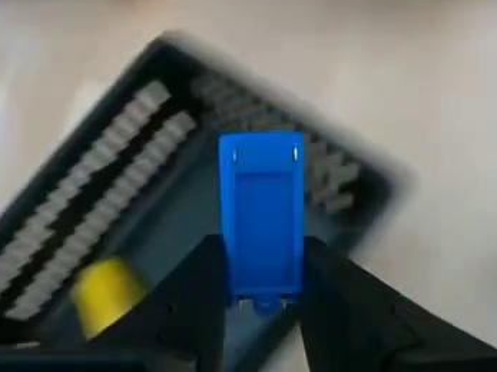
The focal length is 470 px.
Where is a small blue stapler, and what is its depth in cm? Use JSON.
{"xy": [262, 212], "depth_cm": 9.4}
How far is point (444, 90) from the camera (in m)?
0.202
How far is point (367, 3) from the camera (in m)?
0.228
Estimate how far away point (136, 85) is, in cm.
18.6
